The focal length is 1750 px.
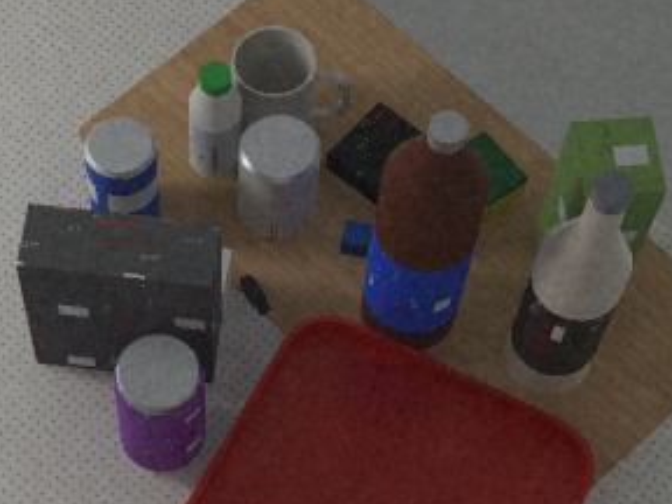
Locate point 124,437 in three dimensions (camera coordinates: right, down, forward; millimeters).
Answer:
(-185, 163, 1525)

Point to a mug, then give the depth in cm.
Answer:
[281,71], 172.6 cm

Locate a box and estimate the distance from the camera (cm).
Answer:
(117, 283), 144.9 cm

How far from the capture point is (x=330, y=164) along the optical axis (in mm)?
1711

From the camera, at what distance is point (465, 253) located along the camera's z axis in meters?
1.493

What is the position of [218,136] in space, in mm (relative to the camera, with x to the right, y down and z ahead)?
(-110, -108, 1641)

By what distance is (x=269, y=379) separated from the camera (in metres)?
1.588

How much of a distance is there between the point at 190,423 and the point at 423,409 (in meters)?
0.233

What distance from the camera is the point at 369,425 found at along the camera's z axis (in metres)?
1.590

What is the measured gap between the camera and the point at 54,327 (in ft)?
5.034

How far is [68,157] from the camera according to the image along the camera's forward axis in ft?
5.625

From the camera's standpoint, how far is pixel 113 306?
148.7 centimetres

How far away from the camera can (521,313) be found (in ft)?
5.087

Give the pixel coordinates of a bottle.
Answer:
(215, 122)

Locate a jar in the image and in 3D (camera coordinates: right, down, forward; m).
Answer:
(159, 402), at (-0.145, 0.124, 1.442)

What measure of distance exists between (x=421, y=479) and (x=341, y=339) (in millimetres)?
153
